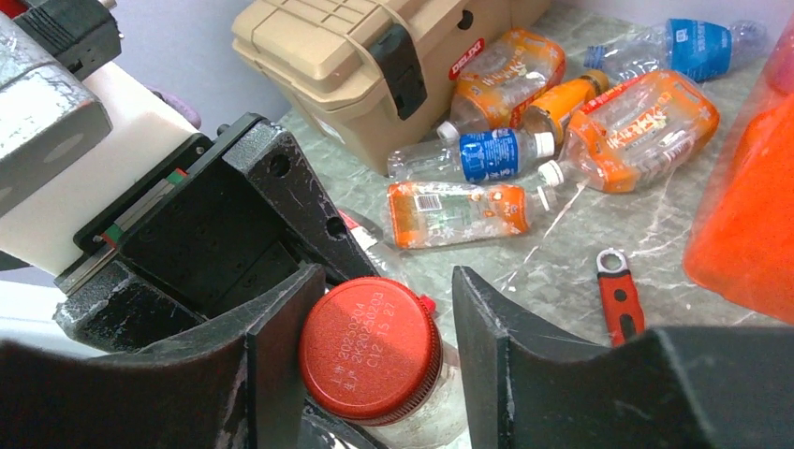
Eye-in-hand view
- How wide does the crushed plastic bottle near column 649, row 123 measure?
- Somewhere near 12.6 centimeters.
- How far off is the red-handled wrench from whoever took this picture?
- About 41.5 centimeters from the camera.
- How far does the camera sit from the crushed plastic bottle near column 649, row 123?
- It's about 46.9 centimeters away.
